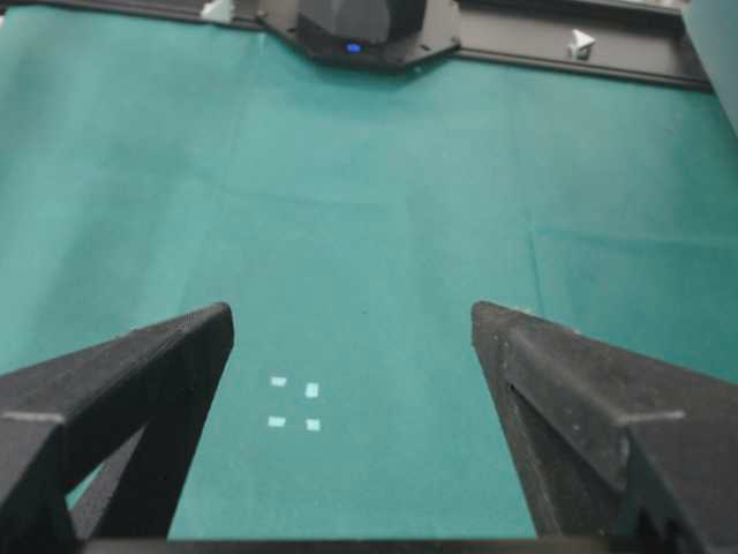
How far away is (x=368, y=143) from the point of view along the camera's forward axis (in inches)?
24.34

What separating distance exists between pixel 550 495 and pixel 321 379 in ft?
1.10

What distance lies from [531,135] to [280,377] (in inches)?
13.48

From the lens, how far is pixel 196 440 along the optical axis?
0.14m

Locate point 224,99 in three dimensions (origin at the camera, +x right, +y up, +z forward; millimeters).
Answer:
(-118, 159, 632)

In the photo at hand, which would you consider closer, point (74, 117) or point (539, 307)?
point (539, 307)

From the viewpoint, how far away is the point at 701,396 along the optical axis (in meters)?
0.09

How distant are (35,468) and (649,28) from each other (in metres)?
0.87

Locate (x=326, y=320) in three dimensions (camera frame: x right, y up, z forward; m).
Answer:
(-0.024, -0.021, 0.481)

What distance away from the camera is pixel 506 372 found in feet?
0.44

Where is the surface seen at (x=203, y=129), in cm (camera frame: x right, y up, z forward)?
(-12.8, 12.6, 59.9)

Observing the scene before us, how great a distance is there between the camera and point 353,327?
0.48 m

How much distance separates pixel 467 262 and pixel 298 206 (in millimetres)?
131

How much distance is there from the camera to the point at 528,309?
20.22 inches

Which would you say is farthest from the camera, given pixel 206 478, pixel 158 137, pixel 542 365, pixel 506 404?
pixel 158 137

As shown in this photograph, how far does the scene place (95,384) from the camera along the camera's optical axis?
10.0cm

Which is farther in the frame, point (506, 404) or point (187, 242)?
point (187, 242)

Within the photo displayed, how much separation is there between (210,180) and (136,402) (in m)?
0.47

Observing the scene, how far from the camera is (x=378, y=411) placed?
439 mm

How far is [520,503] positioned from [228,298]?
21.8cm

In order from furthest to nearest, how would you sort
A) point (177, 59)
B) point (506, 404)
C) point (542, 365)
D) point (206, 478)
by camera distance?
1. point (177, 59)
2. point (206, 478)
3. point (506, 404)
4. point (542, 365)

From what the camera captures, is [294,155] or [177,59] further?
[177,59]

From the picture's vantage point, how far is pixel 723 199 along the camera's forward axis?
62.9 cm
